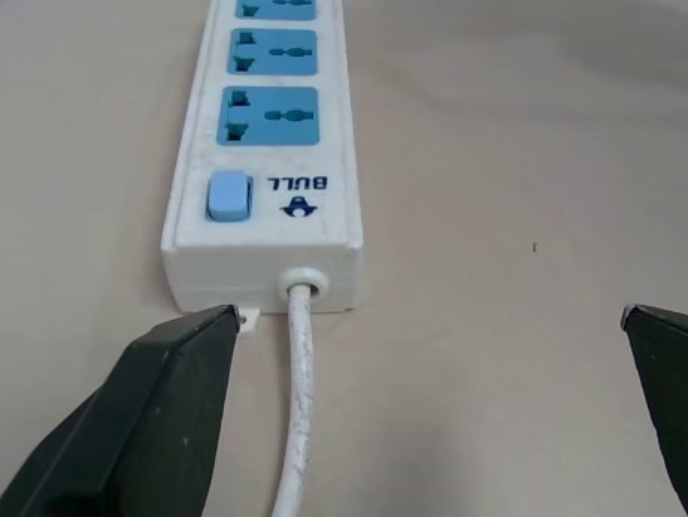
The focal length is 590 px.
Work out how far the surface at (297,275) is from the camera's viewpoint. 16.9 cm
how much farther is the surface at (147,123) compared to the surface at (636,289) 5.0 cm
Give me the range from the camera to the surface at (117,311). 18.6 cm
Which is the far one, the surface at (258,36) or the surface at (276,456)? The surface at (258,36)
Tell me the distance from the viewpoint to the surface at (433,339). 18.3 cm
